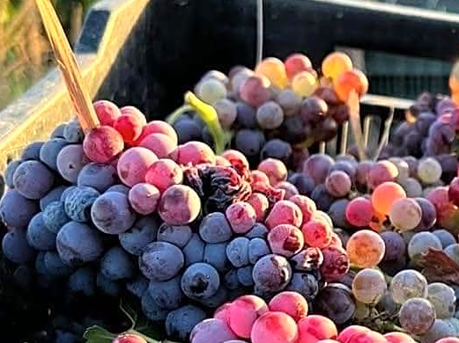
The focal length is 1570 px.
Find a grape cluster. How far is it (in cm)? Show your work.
Location: (277, 105)
Endpoints: (173, 124), (366, 87)
Size in pixels = sqrt((366 - 173)^2 + (124 - 87)^2) = 197 px
Actual size: about 10.2 cm
Distance from the camera = focal length * actual size / size in pixels = 1570 * 10.2 / 197 = 81.3 cm
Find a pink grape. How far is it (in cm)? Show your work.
Location: (274, 333)
Endpoints: (251, 339), (296, 326)
Size in pixels = sqrt((296 - 251)^2 + (339 - 326)^2) = 47 px
Actual size: about 1.7 cm
Distance from the camera = focal length * actual size / size in pixels = 1570 * 1.7 / 47 = 56.8 cm
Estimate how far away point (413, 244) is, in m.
0.69
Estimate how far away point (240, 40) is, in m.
0.98
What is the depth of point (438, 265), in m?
0.67
